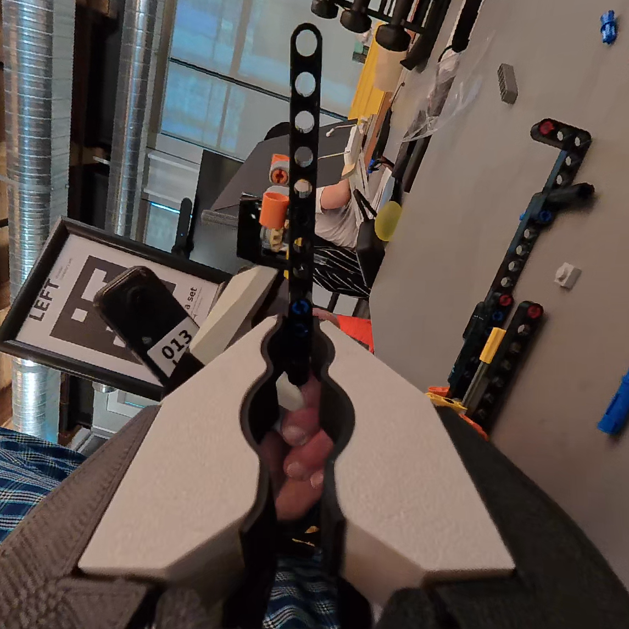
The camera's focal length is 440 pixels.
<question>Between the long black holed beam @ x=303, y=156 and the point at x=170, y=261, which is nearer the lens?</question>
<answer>long black holed beam @ x=303, y=156</answer>
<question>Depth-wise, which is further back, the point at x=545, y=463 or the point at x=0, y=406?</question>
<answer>point at x=0, y=406</answer>
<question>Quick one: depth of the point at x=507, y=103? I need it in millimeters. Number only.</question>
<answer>328</answer>
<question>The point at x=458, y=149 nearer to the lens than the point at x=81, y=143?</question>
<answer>yes</answer>
